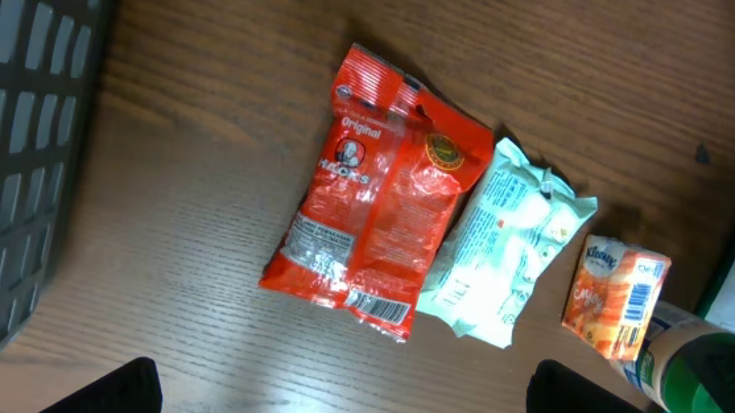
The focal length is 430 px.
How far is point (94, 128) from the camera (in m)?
0.275
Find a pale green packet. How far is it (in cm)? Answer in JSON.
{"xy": [524, 218], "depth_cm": 28.4}
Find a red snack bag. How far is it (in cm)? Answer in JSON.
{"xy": [407, 153], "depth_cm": 26.0}
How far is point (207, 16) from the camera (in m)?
0.265
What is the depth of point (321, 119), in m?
0.285
